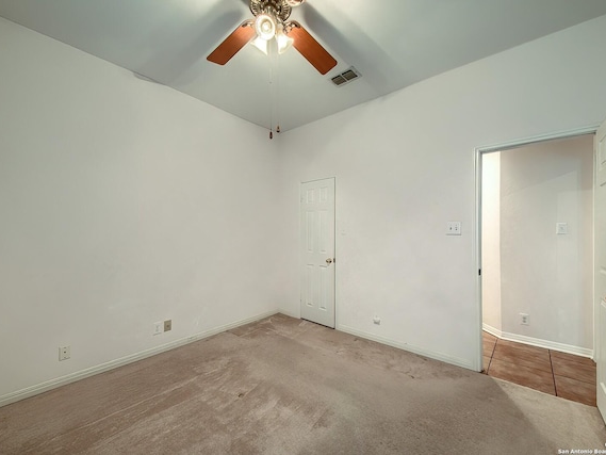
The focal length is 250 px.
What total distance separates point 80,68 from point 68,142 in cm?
69

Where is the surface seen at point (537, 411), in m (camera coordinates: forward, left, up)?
(1.77, -1.73, -1.36)

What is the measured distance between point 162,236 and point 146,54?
1.79 meters

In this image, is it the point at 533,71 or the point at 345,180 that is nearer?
the point at 533,71

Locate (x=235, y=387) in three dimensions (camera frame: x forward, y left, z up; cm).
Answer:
(215, 57, -138)

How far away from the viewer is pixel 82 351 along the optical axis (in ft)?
7.56

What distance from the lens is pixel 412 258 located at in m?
2.70

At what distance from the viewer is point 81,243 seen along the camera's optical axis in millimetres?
2313

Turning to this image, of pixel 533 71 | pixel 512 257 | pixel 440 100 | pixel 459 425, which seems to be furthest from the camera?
pixel 512 257

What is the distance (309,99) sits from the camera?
3.08 m

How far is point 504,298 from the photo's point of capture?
3070mm

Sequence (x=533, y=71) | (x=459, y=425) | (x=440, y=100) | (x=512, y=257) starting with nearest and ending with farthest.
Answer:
(x=459, y=425) < (x=533, y=71) < (x=440, y=100) < (x=512, y=257)

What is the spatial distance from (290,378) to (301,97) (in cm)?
309

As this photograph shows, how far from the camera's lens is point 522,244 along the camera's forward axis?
2968 mm

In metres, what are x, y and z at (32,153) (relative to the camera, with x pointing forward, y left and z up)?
(2.10, 2.23, 0.61)

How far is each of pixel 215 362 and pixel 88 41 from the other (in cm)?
318

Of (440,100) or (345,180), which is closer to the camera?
(440,100)

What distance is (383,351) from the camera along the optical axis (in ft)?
8.98

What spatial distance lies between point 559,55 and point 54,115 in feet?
14.0

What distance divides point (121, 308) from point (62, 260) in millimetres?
675

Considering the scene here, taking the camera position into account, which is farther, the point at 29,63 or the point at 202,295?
the point at 202,295

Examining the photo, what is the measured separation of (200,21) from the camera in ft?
6.47

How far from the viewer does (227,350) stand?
2.82 metres
